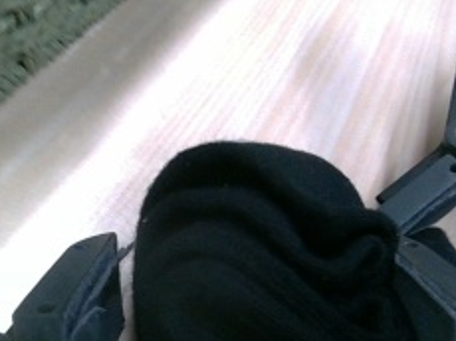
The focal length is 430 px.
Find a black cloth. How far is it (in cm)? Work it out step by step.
Location: (274, 332)
Opposite edges: (135, 310), (399, 304)
Span in the image = √((399 − 135)² + (310 − 304)²) = 264 px
Real span ≈ 5.1 cm
Depth = focal length × real span / span in the image = 430 × 5.1 / 264 = 8.3 cm
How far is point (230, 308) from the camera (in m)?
0.08
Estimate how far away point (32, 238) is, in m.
0.11
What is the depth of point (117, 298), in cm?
8.7
